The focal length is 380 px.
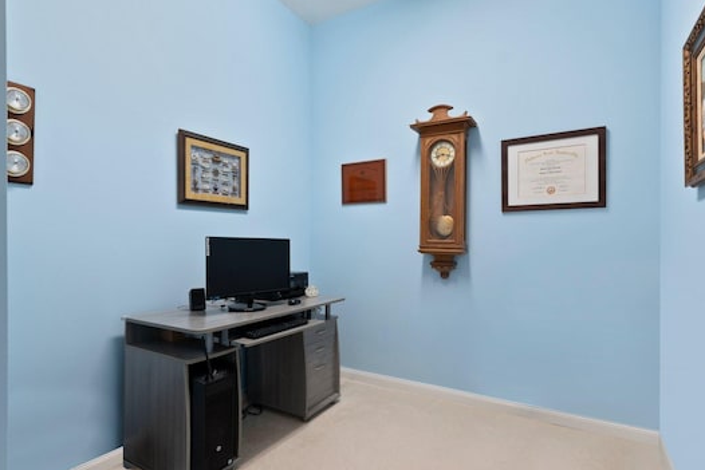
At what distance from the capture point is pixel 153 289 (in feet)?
7.18

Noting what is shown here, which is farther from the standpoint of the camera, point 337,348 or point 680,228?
point 337,348

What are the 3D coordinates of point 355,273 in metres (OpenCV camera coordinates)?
(0.03, 0.33, 3.21)

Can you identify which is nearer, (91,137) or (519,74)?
(91,137)

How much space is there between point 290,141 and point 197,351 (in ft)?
6.40

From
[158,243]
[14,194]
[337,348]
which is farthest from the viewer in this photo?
[337,348]

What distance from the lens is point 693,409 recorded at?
1475 mm

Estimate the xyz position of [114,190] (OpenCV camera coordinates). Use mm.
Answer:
(-1263, -234, 2012)

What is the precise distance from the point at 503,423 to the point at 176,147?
2.71m

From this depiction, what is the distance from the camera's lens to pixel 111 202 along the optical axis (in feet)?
6.55

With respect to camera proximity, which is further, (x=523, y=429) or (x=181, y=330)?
(x=523, y=429)

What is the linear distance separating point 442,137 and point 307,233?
57.0 inches

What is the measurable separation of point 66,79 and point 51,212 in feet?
2.11

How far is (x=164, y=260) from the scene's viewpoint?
225cm

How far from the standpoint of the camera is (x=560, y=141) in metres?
2.42

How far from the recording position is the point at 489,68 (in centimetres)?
267

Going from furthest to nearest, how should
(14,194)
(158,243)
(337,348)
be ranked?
(337,348), (158,243), (14,194)

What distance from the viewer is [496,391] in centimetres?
261

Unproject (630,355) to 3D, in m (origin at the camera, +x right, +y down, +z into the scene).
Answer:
(1.67, 0.73, 2.22)

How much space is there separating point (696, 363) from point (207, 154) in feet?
8.95

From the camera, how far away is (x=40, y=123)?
5.72 ft

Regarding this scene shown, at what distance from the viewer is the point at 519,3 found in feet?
8.42

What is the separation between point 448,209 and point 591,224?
2.97ft
